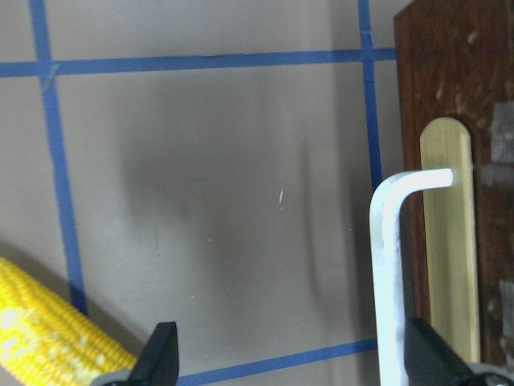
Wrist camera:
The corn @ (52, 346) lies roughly 15.7cm from the fingertips.
